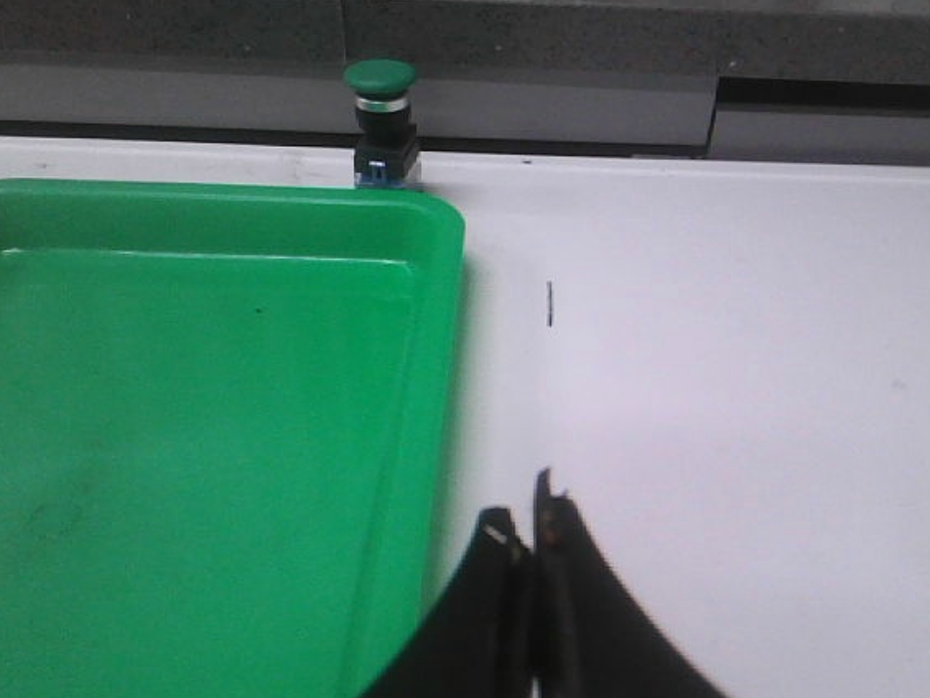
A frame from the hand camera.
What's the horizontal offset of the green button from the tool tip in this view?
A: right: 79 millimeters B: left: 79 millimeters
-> B
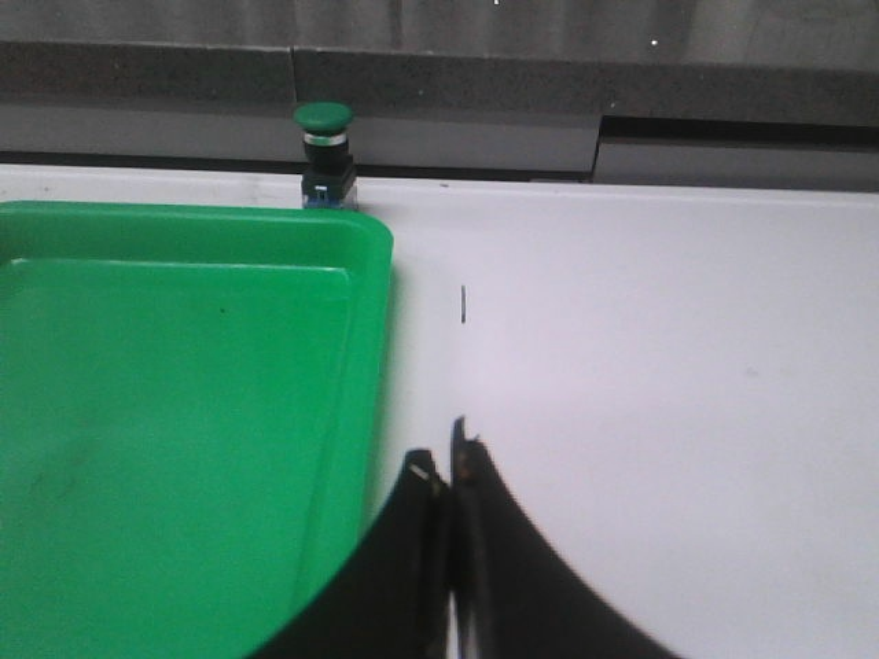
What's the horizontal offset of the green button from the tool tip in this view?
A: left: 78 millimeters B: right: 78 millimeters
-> A
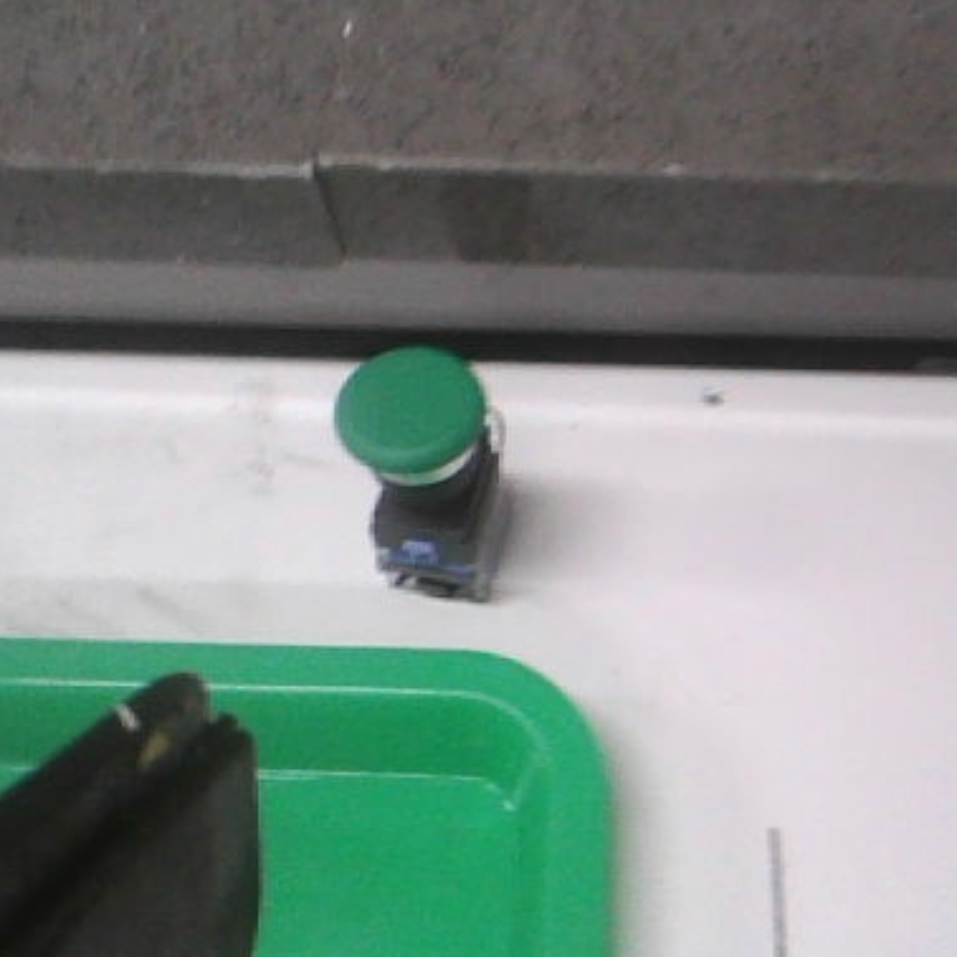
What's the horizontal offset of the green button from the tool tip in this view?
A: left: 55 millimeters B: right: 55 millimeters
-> A
